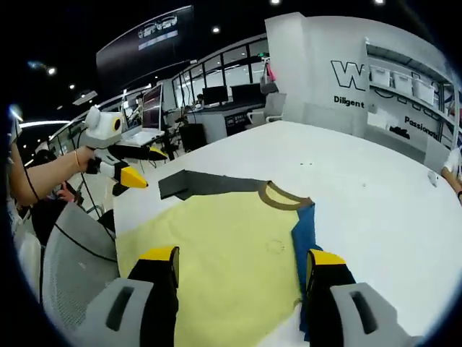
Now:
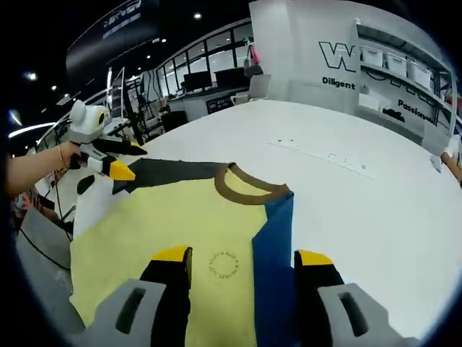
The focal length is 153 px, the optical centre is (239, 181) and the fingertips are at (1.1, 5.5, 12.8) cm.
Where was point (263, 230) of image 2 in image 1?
[297, 227]
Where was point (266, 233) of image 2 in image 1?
[298, 229]
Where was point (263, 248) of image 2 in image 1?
[298, 240]
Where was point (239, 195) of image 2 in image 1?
[277, 203]
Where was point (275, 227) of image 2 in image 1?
[304, 225]
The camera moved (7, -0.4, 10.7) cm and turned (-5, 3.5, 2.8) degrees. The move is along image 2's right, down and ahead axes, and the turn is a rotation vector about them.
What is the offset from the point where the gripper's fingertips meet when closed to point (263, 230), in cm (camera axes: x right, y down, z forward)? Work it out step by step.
Same point in image 1: (297, 227)
Lens distortion: too large to triangulate
Estimated depth ≈ 18.2 cm
Right of the camera ≈ 3.0 cm
Down from the camera ≈ 6.2 cm
Offset = (right, down, depth) - fingertips = (3.0, 6.2, 18.2) - (1.1, 5.5, 12.8) = (1.9, 0.7, 5.4) cm
If I closed now, would that point be between the fingertips? no
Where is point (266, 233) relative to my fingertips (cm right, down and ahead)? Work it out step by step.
Same point in image 1: (298, 229)
Lens distortion: too large to triangulate
Estimated depth ≈ 17.8 cm
Right of the camera ≈ 3.2 cm
Down from the camera ≈ 6.4 cm
Offset = (right, down, depth) - fingertips = (3.2, 6.4, 17.8) - (1.1, 5.5, 12.8) = (2.1, 0.9, 5.0) cm
If I closed now, would that point be between the fingertips? no
